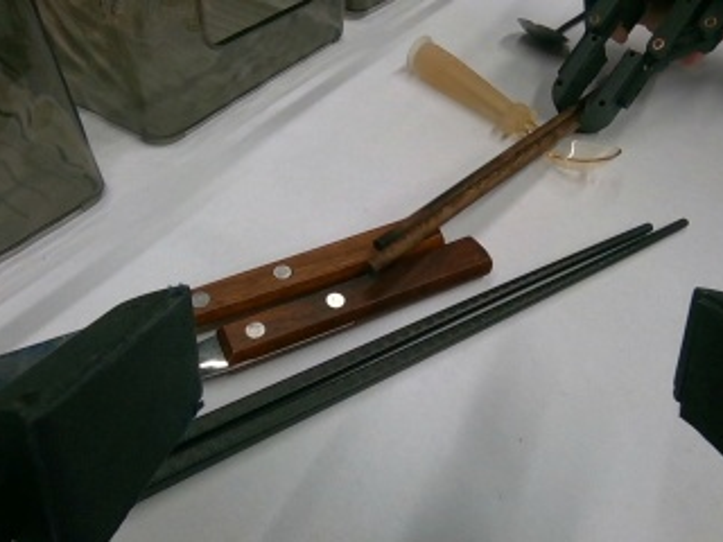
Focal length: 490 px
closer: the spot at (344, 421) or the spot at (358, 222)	The spot at (344, 421).
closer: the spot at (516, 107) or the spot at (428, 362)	The spot at (428, 362).
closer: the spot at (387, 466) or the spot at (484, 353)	The spot at (387, 466).
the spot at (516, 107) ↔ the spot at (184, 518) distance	23 cm.
